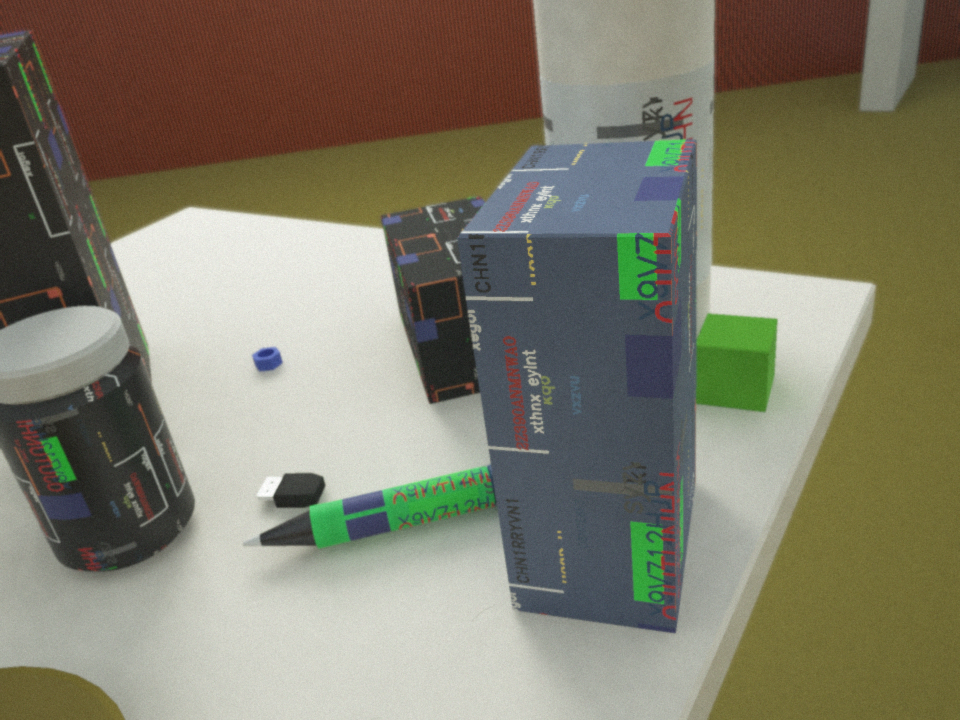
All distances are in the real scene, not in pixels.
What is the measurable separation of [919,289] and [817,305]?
154.1 cm

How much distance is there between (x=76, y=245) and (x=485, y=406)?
23.1cm

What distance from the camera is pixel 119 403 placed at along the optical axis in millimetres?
341

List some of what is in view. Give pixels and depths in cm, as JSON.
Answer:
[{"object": "jar", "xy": [89, 440], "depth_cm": 33.6}, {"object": "marker", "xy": [384, 510], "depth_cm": 36.0}]

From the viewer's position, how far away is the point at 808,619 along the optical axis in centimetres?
109.8

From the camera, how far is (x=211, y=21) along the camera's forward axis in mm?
3292

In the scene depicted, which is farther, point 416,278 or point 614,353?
point 416,278

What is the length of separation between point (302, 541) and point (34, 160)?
0.203 meters

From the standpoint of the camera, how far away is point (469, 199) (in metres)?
0.530

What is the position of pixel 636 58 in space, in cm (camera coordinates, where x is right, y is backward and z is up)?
(7.3, -38.5, 14.0)

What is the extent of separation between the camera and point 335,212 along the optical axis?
2.800 meters

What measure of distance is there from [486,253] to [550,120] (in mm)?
207

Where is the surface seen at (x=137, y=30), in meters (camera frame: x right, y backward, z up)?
(-1.360, -3.294, 1.308)

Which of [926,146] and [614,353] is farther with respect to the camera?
[926,146]

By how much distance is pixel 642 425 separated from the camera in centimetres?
26.0

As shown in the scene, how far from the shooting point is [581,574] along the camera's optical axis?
30.0cm

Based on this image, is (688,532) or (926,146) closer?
(688,532)

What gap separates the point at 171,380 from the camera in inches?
20.55
